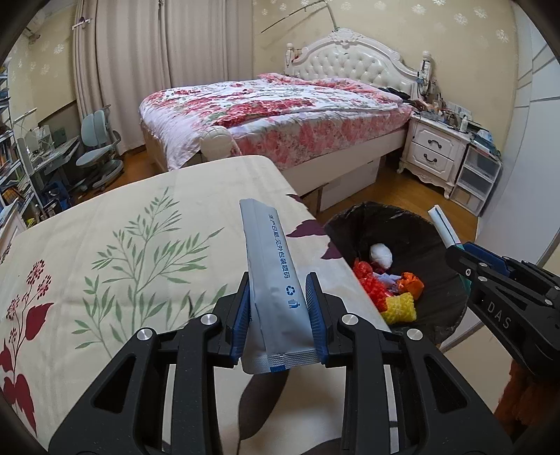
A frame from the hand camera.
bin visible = YES
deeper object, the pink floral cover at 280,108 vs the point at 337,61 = The point at 337,61
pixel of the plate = Not in this picture
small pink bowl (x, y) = No small pink bowl in this image
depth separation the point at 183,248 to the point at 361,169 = 1.08 meters
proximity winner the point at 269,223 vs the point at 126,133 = The point at 269,223
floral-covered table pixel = 147,224
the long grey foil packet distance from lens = 0.10 meters
